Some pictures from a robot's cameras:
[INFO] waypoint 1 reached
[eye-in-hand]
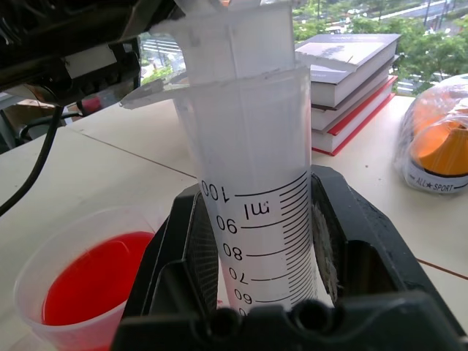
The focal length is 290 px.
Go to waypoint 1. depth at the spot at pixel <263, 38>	6 centimeters.
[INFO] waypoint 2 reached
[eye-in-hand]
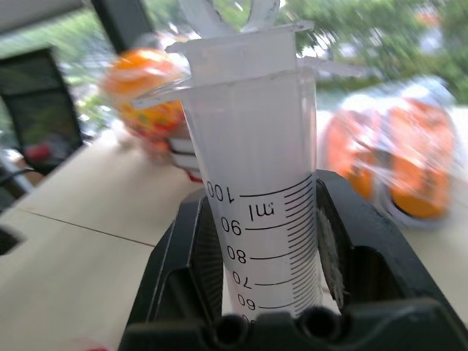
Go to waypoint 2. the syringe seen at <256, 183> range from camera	7 centimeters.
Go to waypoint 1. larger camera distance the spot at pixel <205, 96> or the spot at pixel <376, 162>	The spot at pixel <376, 162>.
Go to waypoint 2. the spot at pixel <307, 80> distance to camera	7 centimeters.
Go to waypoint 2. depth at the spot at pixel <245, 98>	6 centimeters.
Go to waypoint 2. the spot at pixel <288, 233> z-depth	8 centimeters.
